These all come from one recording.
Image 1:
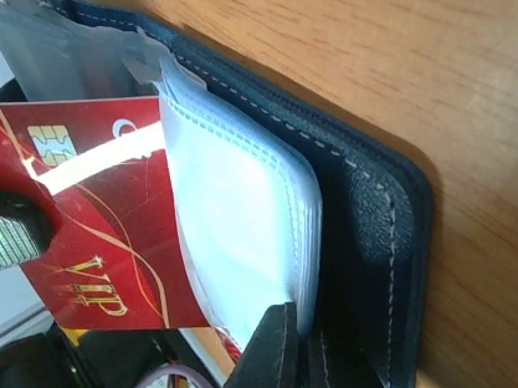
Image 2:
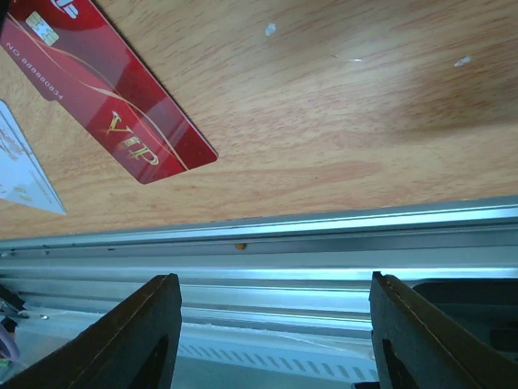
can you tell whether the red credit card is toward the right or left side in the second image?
Left.
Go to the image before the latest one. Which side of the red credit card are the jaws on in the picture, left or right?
Right.
